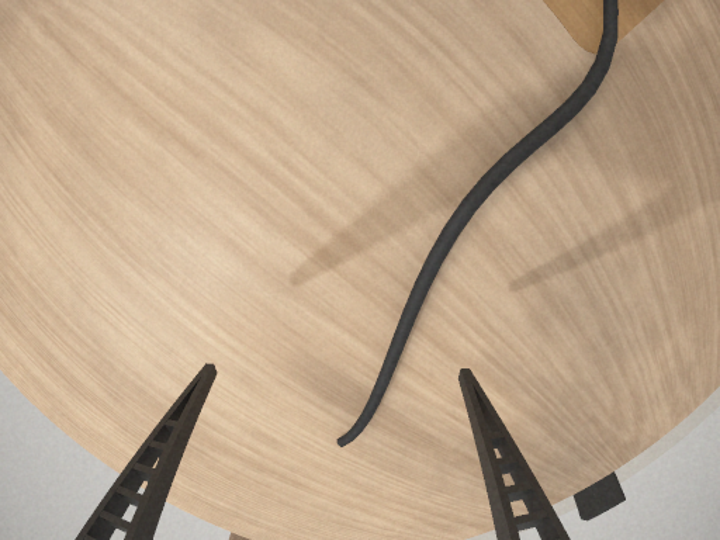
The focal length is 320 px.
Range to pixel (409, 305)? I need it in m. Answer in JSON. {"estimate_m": 0.118}
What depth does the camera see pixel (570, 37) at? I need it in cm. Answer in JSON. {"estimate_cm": 7.3}
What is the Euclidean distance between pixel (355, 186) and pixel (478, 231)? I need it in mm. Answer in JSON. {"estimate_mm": 46}
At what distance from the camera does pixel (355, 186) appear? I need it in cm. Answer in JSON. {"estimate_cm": 10.4}
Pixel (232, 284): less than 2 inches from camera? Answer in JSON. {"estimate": false}
